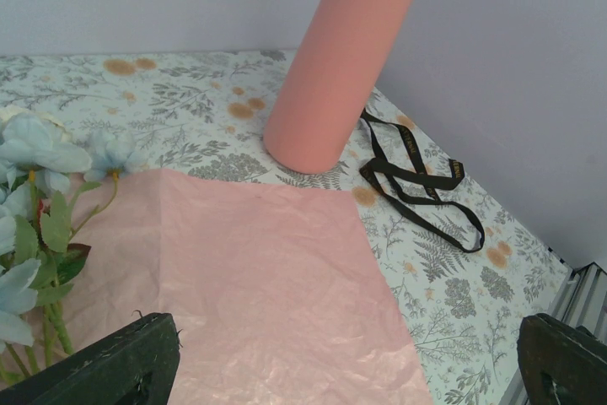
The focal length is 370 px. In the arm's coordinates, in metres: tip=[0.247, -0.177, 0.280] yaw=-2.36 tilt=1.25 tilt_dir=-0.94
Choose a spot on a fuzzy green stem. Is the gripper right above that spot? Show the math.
Fuzzy green stem: at (4, 377)
Going straight down, the gripper lands: below the picture
Gap right in the picture: about -0.153 m
Gap up in the picture: about 0.049 m
Picture right, in the arm's axes = (cos(yaw), sin(yaw)) = (cos(-2.36), sin(-2.36)) = (-0.710, -0.704)
Picture up, in the arm's axes = (-sin(yaw), cos(yaw)) = (0.704, -0.710)
Move = gap right * picture right + gap up * picture up = -0.153 * (-0.710, -0.704) + 0.049 * (0.704, -0.710) = (0.143, 0.073) m
Target = tip + move = (0.247, -0.177) + (0.143, 0.073) = (0.390, -0.104) m
Length of the move = sqrt(0.143^2 + 0.073^2) = 0.161 m
Lined up (within 0.02 m)? 0.161 >= 0.02, so no
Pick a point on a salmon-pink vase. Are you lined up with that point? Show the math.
Salmon-pink vase: at (341, 55)
Going straight down, the gripper lands: below the picture
Gap right in the picture: about 0.030 m
Gap up in the picture: about 0.372 m
Picture right, in the arm's axes = (cos(yaw), sin(yaw)) = (cos(-2.36), sin(-2.36)) = (-0.710, -0.704)
Picture up, in the arm's axes = (-sin(yaw), cos(yaw)) = (0.704, -0.710)
Move = gap right * picture right + gap up * picture up = 0.030 * (-0.710, -0.704) + 0.372 * (0.704, -0.710) = (0.241, -0.285) m
Target = tip + move = (0.247, -0.177) + (0.241, -0.285) = (0.488, -0.462) m
Length of the move = sqrt(0.241^2 + (-0.285)^2) = 0.373 m
Lined up (within 0.02 m)? 0.373 >= 0.02, so no
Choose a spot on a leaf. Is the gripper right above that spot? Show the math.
Leaf: at (26, 236)
Going straight down, the gripper lands: below the picture
Gap right in the picture: about -0.174 m
Gap up in the picture: about 0.129 m
Picture right, in the arm's axes = (cos(yaw), sin(yaw)) = (cos(-2.36), sin(-2.36)) = (-0.710, -0.704)
Picture up, in the arm's axes = (-sin(yaw), cos(yaw)) = (0.704, -0.710)
Move = gap right * picture right + gap up * picture up = -0.174 * (-0.710, -0.704) + 0.129 * (0.704, -0.710) = (0.214, 0.031) m
Target = tip + move = (0.247, -0.177) + (0.214, 0.031) = (0.461, -0.146) m
Length of the move = sqrt(0.214^2 + 0.031^2) = 0.216 m
Lined up (within 0.02 m)? 0.216 >= 0.02, so no
